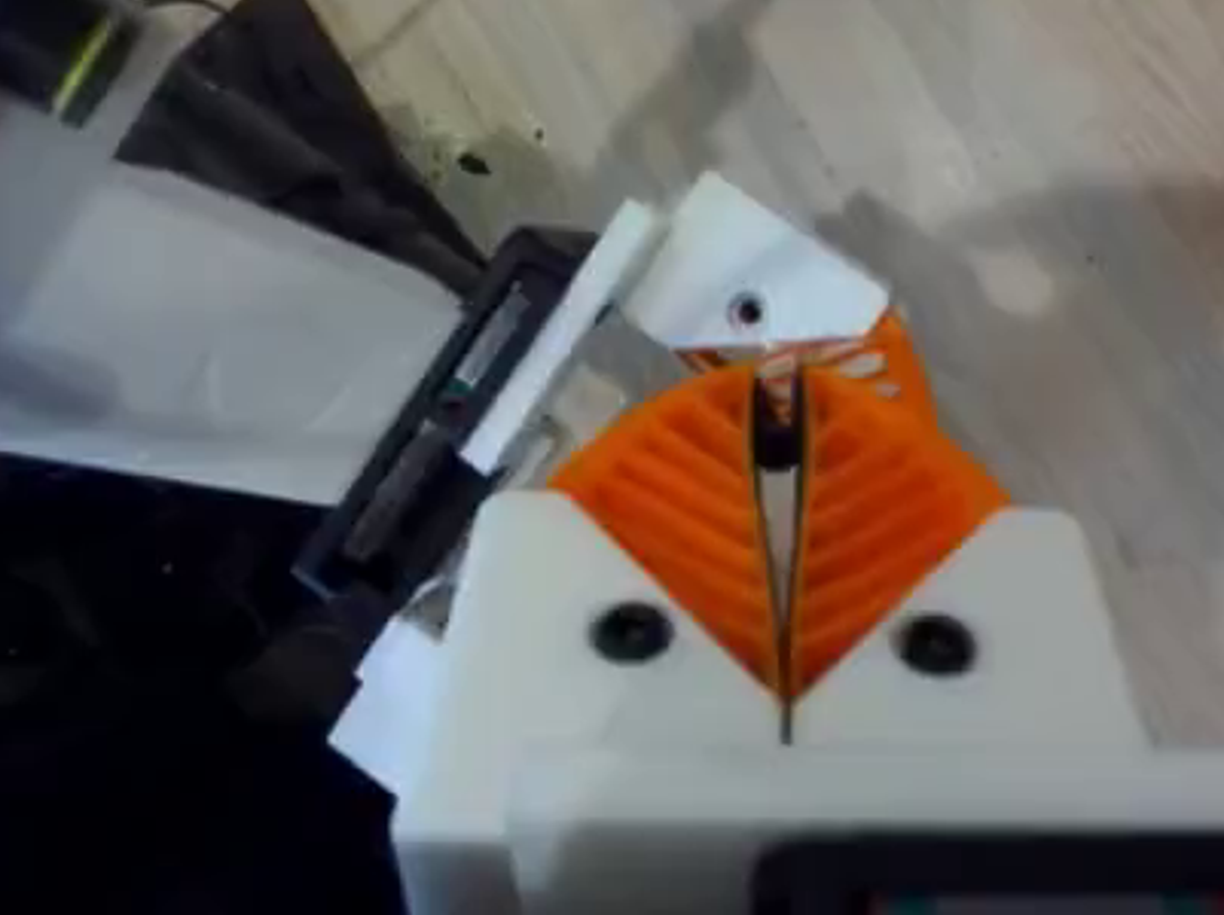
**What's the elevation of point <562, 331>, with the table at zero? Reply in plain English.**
Its height is 194 mm.

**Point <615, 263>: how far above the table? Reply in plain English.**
It's 192 mm up.

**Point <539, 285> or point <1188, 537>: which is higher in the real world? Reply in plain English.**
It's point <539, 285>.

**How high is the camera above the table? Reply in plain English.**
The camera is at 423 mm.

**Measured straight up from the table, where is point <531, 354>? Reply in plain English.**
Its height is 195 mm.

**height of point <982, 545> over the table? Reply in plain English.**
Its height is 300 mm.

